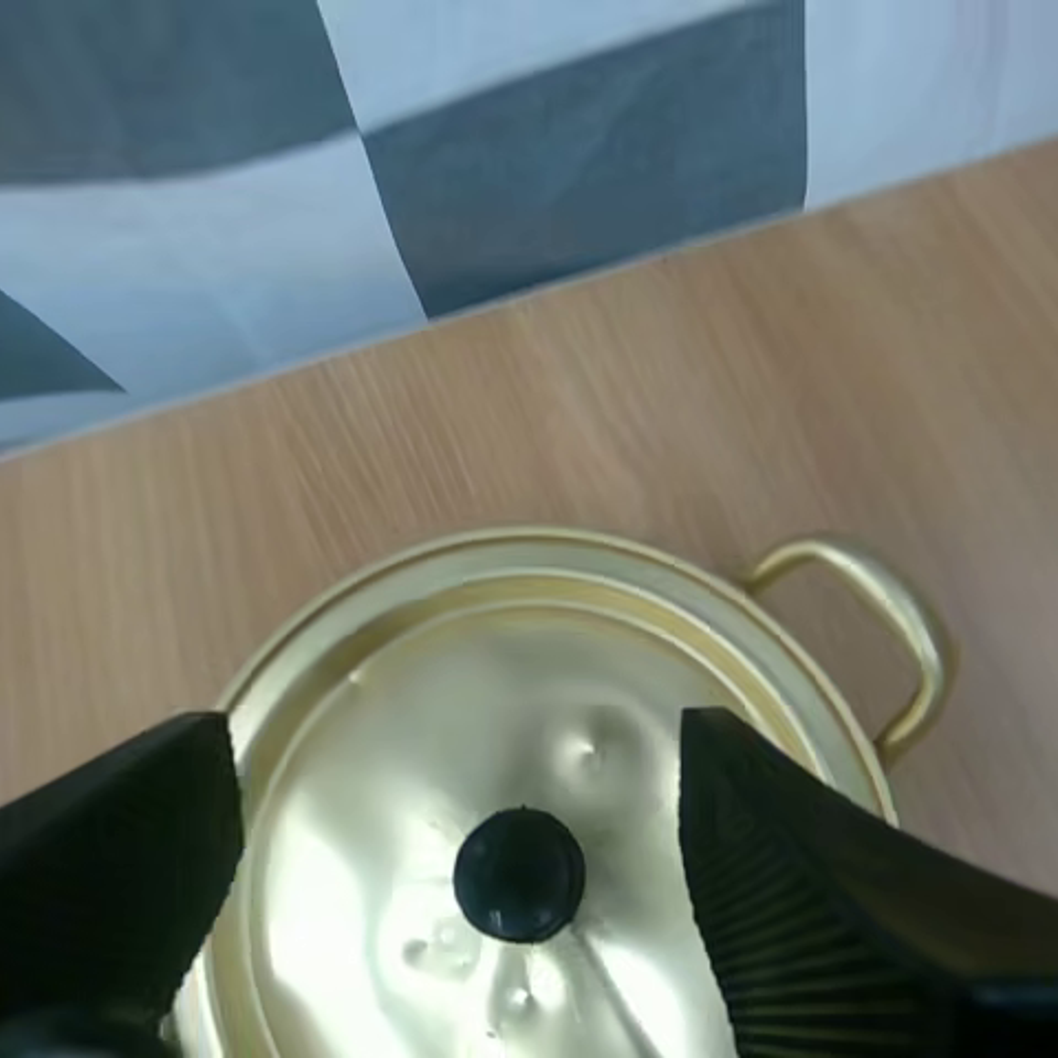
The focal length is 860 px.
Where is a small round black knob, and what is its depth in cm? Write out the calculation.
Pixel: (521, 871)
Edges: (520, 807), (520, 942)
Span in the image = 942 - 807 = 135 px
Real span ≈ 2.6 cm
Distance = focal length × real span / span in the image = 860 × 2.6 / 135 = 16.6 cm
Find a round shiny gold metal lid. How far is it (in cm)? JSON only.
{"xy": [486, 673], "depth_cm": 21.5}
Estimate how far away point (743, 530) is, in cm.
29.3
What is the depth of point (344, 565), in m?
0.30
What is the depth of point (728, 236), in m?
0.34
